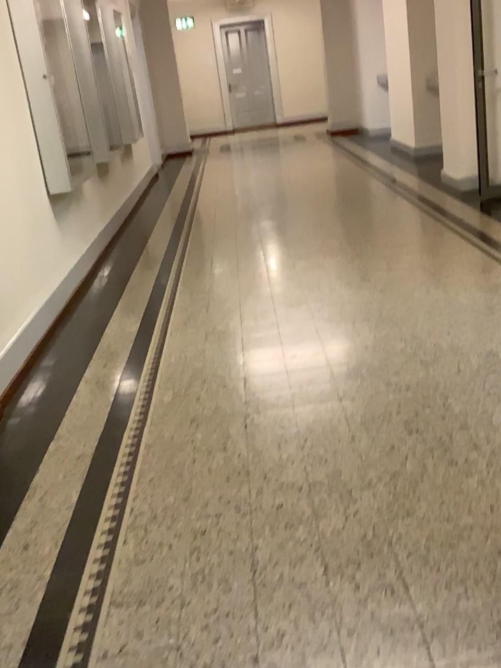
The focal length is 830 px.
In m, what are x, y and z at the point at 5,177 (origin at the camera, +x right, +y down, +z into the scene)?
(-1.37, -0.88, 4.68)

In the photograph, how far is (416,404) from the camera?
3310 millimetres

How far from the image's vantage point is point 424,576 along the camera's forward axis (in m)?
2.24

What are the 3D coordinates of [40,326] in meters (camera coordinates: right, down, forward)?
(-1.16, -0.04, 4.63)

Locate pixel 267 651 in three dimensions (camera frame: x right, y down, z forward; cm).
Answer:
(4, 77, 204)

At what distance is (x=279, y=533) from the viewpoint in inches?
100

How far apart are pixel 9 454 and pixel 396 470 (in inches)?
61.0

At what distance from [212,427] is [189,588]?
108cm

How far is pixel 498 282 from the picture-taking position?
184 inches

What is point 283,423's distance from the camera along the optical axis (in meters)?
3.31

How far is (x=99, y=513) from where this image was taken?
2.81 metres

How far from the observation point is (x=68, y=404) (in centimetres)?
381

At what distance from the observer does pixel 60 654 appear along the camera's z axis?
2136 mm

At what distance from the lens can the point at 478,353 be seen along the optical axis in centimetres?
374
